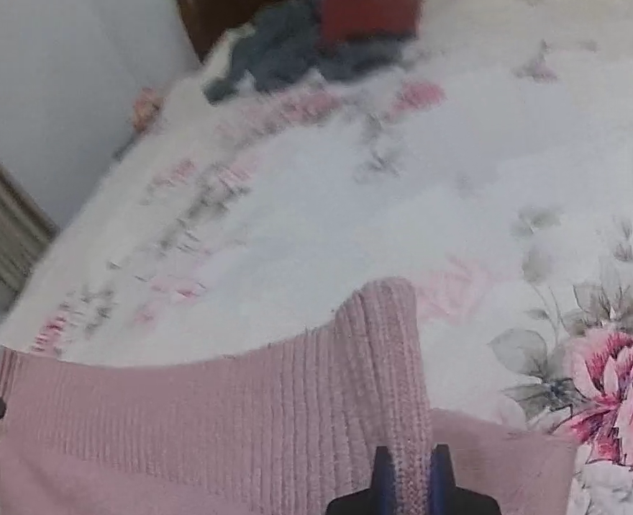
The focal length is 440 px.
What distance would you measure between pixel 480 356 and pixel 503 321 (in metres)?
0.03

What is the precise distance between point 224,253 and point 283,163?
0.19 meters

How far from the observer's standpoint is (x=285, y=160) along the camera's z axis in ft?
2.29

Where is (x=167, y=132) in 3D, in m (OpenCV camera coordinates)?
(-0.448, -0.380, 1.226)

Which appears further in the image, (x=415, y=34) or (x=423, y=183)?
(x=415, y=34)

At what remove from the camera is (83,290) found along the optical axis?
0.74 m

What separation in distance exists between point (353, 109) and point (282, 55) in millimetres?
450

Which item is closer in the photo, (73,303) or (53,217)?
(73,303)

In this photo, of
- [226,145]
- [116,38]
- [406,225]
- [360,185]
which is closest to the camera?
[406,225]

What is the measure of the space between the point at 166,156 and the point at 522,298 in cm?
96.1

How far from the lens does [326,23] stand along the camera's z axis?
104.6cm

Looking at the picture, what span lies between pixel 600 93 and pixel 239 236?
1.657 feet

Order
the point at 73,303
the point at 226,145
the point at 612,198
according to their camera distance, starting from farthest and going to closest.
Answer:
1. the point at 226,145
2. the point at 73,303
3. the point at 612,198

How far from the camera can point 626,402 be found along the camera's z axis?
19.2cm

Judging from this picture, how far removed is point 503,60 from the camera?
629mm

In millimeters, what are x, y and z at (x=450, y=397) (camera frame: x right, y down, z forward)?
(85, 89, 261)

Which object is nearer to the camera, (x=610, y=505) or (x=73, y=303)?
(x=610, y=505)

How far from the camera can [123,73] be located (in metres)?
1.82

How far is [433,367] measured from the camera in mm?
287

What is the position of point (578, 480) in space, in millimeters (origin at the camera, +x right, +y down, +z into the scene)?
(133, 113, 176)

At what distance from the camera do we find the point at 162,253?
68.6 centimetres

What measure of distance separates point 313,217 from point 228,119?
1.977 feet

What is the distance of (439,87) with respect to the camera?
0.64 m
